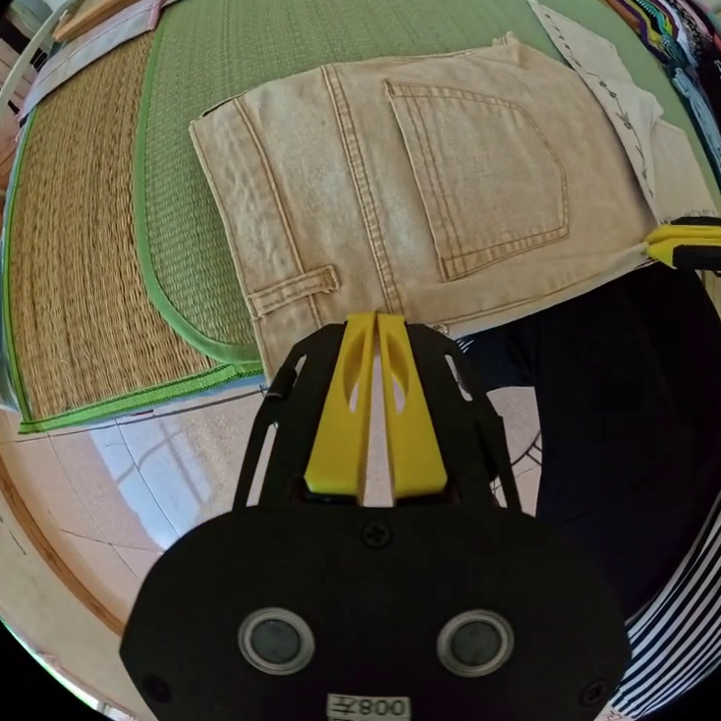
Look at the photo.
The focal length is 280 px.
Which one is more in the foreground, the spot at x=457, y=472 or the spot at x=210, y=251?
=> The spot at x=457, y=472.
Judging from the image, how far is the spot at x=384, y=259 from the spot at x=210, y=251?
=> About 5.6 inches.
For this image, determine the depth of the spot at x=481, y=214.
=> About 7.7 inches.
